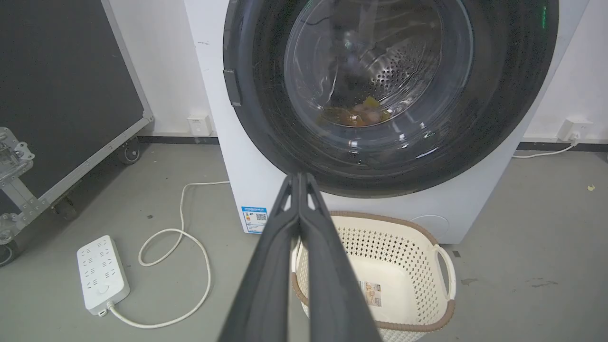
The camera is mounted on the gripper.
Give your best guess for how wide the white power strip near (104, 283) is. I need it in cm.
about 11 centimeters

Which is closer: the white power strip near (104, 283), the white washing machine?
the white washing machine

